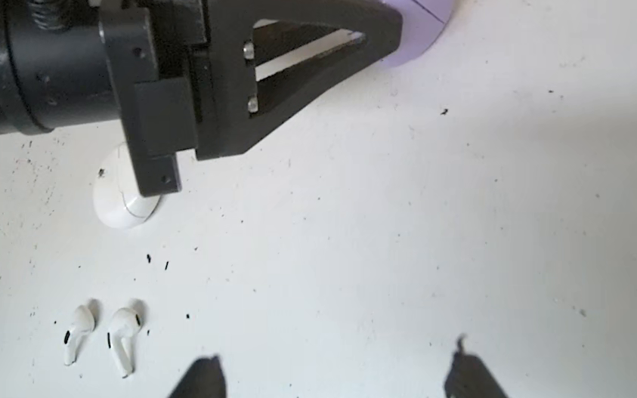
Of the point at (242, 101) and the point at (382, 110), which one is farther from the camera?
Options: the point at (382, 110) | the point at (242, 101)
the point at (382, 110)
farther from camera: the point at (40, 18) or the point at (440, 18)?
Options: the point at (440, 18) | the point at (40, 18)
the point at (440, 18)
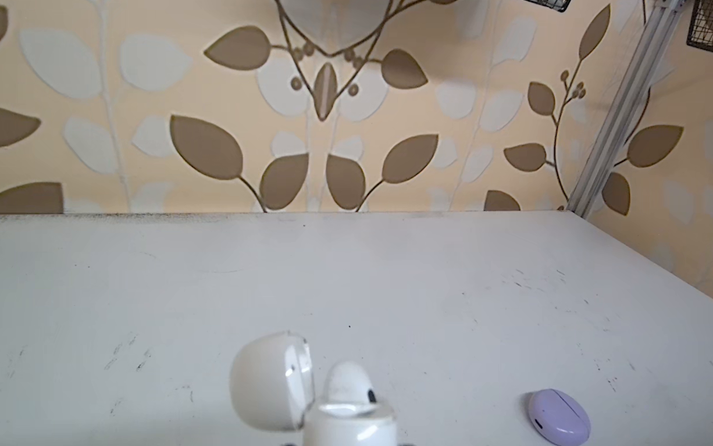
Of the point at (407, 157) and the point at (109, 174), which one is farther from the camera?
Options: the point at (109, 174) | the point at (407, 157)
the point at (407, 157)
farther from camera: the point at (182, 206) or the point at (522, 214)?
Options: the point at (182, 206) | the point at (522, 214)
the point at (522, 214)
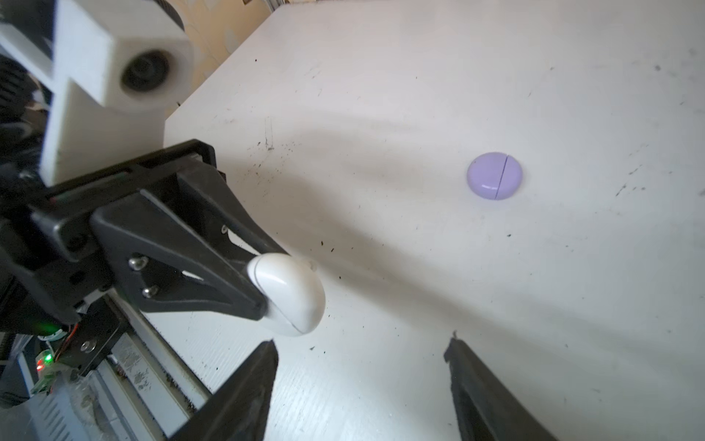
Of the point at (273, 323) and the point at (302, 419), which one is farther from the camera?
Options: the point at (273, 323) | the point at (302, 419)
the point at (302, 419)
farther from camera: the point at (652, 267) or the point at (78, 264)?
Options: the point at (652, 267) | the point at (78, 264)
the point at (652, 267)
